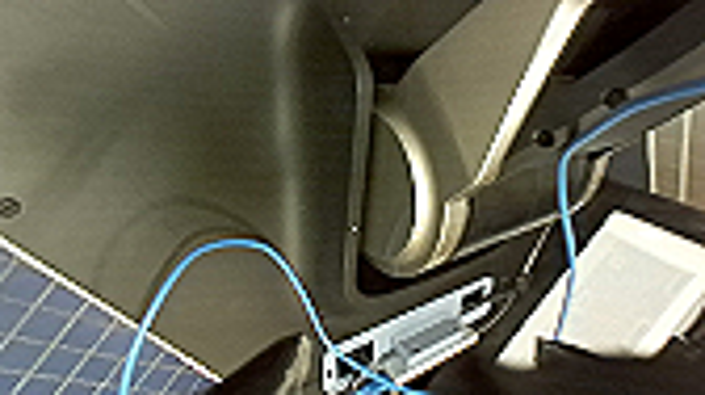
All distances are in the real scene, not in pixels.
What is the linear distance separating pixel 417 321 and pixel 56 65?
0.34 meters

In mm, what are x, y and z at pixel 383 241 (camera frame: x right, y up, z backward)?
(24, -22, -244)

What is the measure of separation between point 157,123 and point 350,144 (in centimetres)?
10.5

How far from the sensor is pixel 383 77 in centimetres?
29.5

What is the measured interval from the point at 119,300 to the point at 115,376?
1.671 feet

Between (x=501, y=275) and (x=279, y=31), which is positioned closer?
(x=279, y=31)

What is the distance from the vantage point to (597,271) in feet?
2.76

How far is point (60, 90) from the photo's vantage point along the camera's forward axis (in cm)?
17.4

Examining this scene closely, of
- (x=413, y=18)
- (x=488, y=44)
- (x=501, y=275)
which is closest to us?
(x=488, y=44)

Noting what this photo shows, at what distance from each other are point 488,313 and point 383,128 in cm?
32.5

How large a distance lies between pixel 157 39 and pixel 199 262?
127mm

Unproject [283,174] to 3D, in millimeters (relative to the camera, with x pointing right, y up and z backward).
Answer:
(-41, 22, -243)

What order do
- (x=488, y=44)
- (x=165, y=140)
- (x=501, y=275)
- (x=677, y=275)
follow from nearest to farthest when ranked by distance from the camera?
(x=488, y=44)
(x=165, y=140)
(x=501, y=275)
(x=677, y=275)

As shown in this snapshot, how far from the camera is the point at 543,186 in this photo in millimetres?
244

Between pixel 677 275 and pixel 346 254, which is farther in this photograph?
pixel 677 275

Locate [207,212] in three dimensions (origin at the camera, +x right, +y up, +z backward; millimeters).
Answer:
(-84, -3, -227)

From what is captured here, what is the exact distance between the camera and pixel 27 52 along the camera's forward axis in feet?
0.54

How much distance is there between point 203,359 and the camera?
260 mm

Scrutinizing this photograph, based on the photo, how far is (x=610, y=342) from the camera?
77.4 cm

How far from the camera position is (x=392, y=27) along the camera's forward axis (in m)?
0.29

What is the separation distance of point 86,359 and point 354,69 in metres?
0.62

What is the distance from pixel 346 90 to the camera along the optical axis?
0.698ft

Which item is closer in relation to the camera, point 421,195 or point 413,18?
point 421,195
